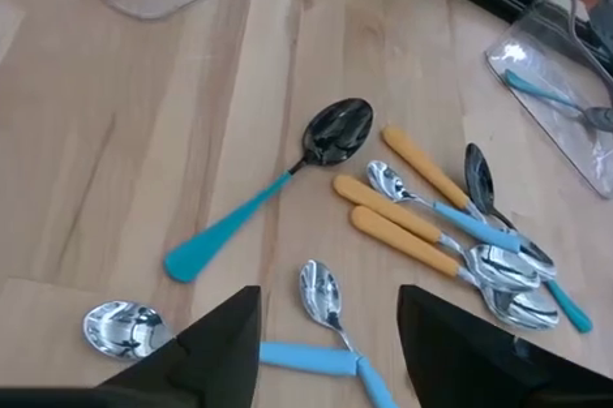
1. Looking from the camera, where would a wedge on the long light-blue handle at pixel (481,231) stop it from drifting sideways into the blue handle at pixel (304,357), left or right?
left
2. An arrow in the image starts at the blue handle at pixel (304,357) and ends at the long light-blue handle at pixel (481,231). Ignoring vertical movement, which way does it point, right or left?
right
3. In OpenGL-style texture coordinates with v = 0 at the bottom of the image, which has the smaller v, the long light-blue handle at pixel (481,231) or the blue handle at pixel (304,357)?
the blue handle
